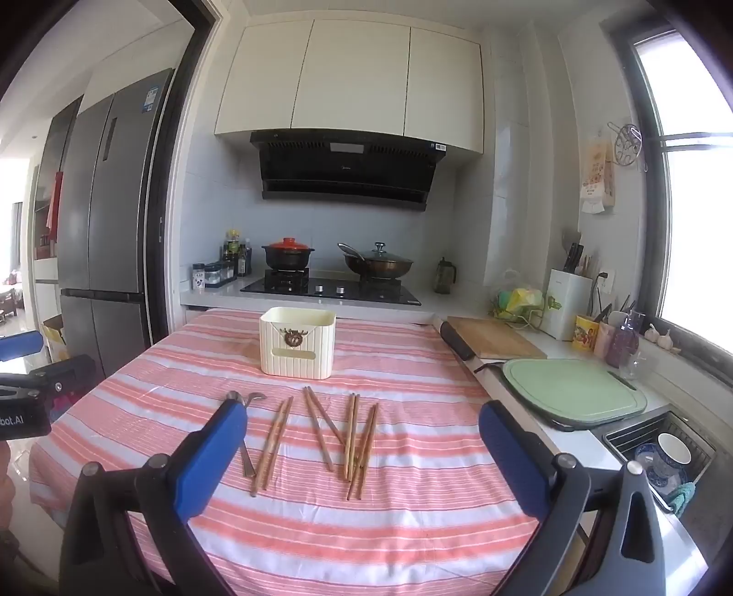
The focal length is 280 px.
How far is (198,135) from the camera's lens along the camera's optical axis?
84.9 cm

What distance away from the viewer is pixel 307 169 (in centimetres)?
124.9

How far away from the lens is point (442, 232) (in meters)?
1.513

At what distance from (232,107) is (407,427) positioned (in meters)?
1.434

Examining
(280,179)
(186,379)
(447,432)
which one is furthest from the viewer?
(280,179)

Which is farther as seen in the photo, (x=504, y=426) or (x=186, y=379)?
(x=186, y=379)

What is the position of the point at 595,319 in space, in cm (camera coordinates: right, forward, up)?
(81.9, 73.5, -1.0)

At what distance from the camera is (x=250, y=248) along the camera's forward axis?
4.840 feet

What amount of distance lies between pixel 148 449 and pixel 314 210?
4.616 feet

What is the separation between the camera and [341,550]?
22.5 centimetres

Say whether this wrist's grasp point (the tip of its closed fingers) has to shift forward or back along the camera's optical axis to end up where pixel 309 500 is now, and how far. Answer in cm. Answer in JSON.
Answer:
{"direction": "forward", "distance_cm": 16.5}

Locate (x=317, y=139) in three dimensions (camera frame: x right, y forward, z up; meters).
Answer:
(-0.190, 1.035, 0.769)

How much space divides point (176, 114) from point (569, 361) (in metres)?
1.583

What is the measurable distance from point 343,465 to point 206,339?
56.4 cm

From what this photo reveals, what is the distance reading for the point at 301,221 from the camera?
1.479 meters

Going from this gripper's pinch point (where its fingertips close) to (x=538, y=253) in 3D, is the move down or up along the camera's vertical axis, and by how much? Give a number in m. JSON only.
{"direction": "up", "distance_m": 0.294}

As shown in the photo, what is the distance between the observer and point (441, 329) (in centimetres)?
91.2

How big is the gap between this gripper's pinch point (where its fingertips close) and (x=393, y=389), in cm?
47.7

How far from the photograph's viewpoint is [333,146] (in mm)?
1125

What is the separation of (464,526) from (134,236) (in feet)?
4.428

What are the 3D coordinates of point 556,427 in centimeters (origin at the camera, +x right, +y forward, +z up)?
(32.4, 35.8, -18.4)

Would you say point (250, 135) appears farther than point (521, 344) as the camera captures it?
Yes

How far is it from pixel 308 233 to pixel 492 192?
38.42 inches

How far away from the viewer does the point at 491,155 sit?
3.237 feet

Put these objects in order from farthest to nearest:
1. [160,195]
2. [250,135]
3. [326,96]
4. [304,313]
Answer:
[250,135], [326,96], [160,195], [304,313]

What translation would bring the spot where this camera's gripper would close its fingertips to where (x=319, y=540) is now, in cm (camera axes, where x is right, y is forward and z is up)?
(-4.8, 10.7, -20.9)

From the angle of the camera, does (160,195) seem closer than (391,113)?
Yes
